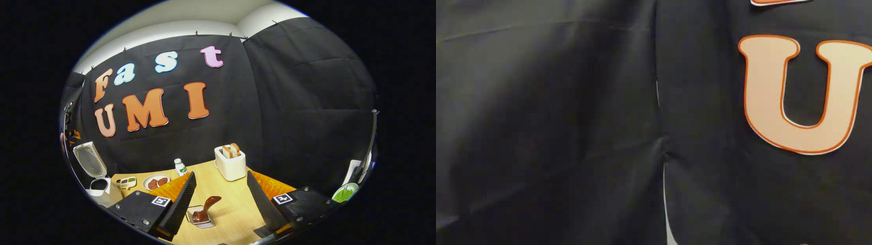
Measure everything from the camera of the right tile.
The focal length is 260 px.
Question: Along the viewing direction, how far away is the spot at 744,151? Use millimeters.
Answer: 684 millimeters

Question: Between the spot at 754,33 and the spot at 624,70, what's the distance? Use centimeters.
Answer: 38.9 centimeters

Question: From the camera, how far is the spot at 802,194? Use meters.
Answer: 0.535 meters

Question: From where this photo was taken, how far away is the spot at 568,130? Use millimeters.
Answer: 629 millimeters

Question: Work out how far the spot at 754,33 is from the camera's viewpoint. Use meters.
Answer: 0.585 meters

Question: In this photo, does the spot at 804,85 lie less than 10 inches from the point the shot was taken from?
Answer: no

